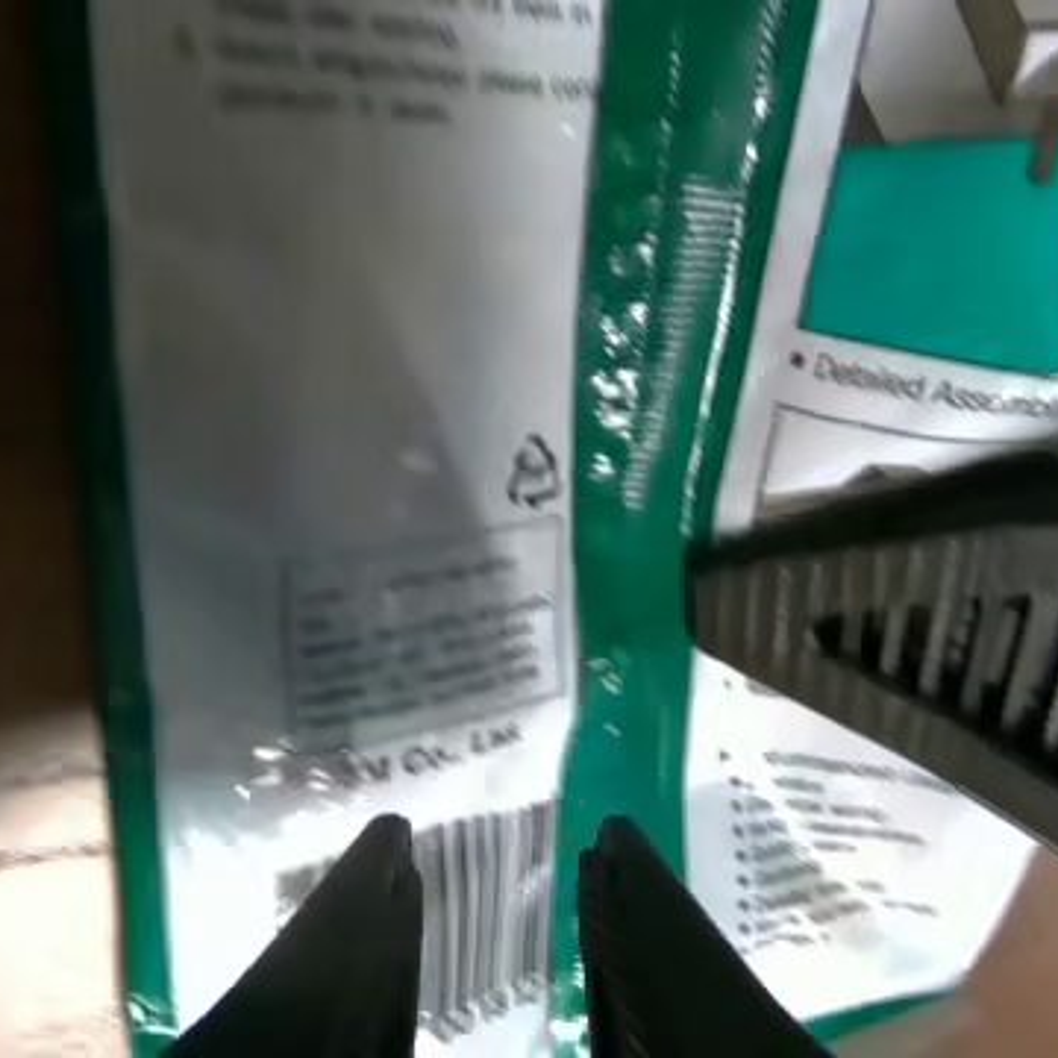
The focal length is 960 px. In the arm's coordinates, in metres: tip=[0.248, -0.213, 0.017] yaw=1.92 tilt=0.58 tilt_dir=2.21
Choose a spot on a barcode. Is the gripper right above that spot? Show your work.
Barcode: pixel (483, 880)
Where the gripper would land: (391, 773)
Error right in the image ≈ 0.012 m
Error up in the image ≈ -0.018 m
Image right, in the arm's axes = (cos(yaw), sin(yaw)) = (cos(1.92), sin(1.92)) = (-0.342, 0.940)
Image up, in the arm's axes = (-sin(yaw), cos(yaw)) = (-0.940, -0.342)
Move = error right × image right + error up × image up = 0.012 × (-0.342, 0.940) + (-0.018) × (-0.940, -0.342) = (0.013, 0.017) m
Goal = tip + move = (0.248, -0.213) + (0.013, 0.017) = (0.261, -0.196) m
Distance to move = √(0.013² + 0.017²) = 0.021 m
Lined up (within 0.02 m)? 0.021 ≥ 0.02, so no
